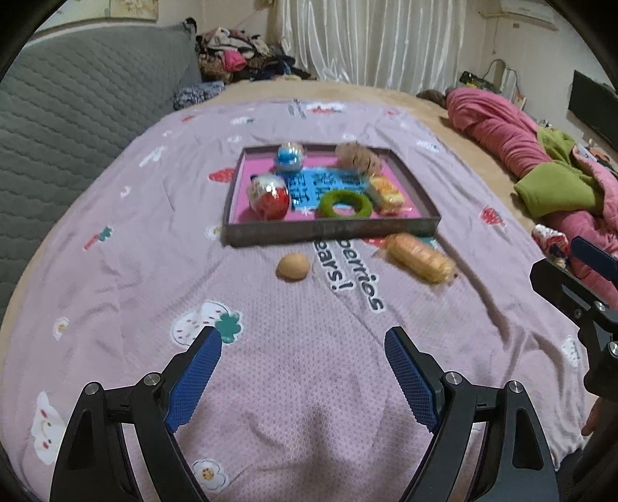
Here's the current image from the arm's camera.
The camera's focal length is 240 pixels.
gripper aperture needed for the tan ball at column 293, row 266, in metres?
~0.038 m
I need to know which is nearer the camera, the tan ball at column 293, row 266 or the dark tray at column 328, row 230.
the tan ball
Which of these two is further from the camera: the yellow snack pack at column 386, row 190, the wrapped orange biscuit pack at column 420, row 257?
the yellow snack pack
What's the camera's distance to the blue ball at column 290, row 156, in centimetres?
~37.3 cm
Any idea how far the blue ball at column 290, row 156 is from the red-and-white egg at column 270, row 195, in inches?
~5.5 in
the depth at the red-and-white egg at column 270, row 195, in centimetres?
~27.7 cm
